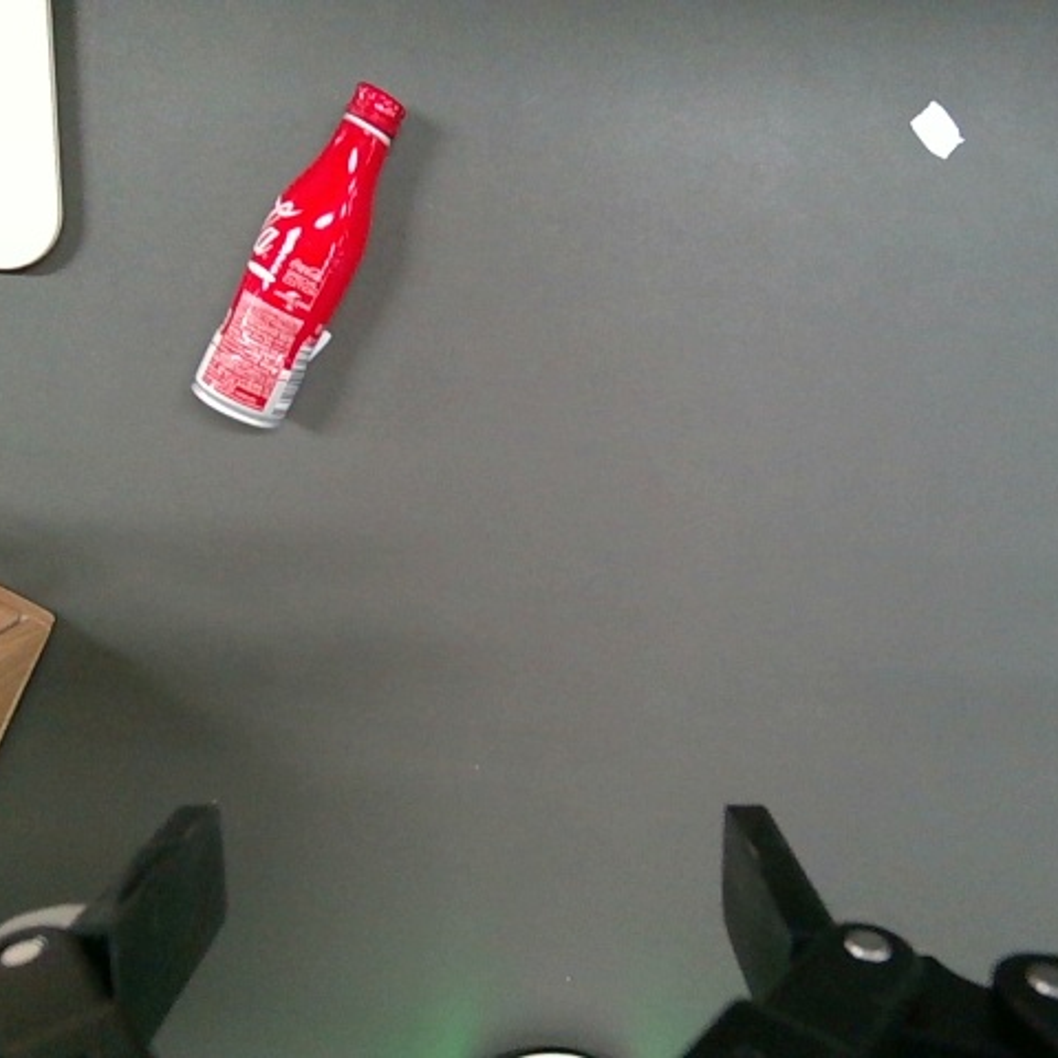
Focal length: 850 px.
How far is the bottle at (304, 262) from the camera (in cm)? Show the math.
Actual span ≈ 18.7 cm
Edge pixels: (234, 418), (382, 90)
Span in pixels = sqrt((382 - 234)^2 + (418 - 90)^2) = 360 px
Depth = focal length * actual span / span in pixels = 850 * 18.7 / 360 = 44.2 cm
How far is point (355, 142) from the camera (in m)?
0.43
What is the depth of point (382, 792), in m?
0.56
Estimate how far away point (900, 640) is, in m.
0.54
